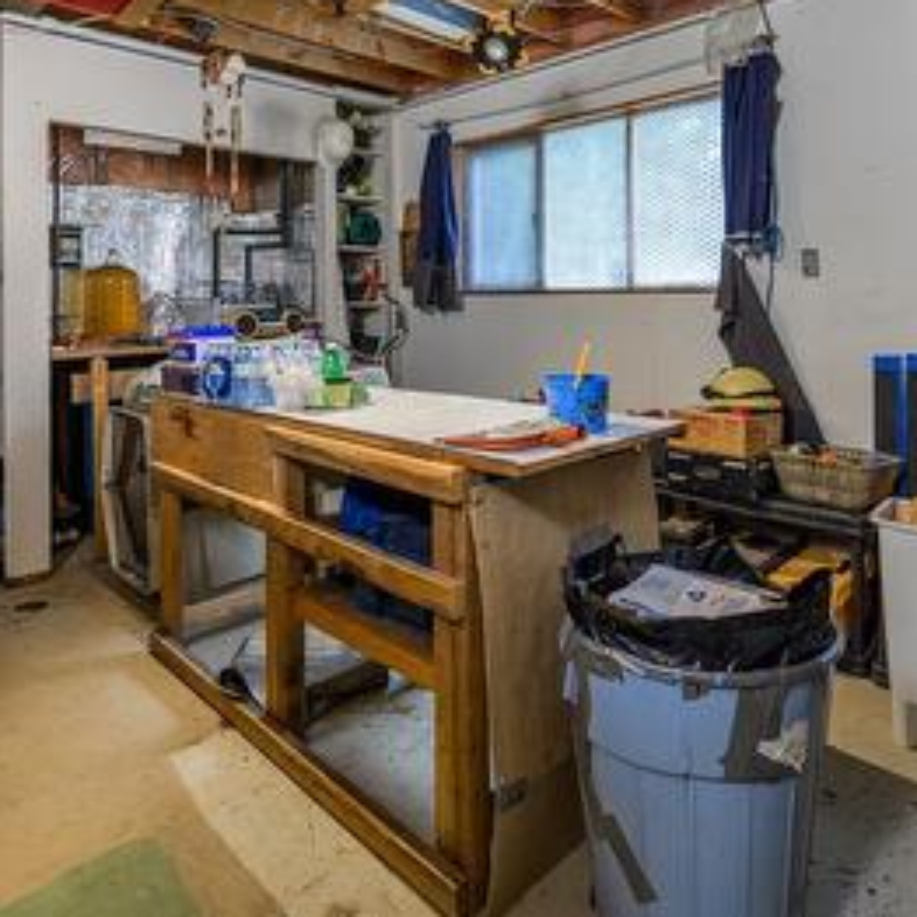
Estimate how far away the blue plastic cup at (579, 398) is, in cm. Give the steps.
Opposite edges: (543, 400), (609, 400)
True span: about 14.9 cm
Span in pixels = 609 - 543 = 66 px
Focal length: about 770 px
Distance = focal length * true span / span in pixels = 770 * 14.9 / 66 = 173.8 cm
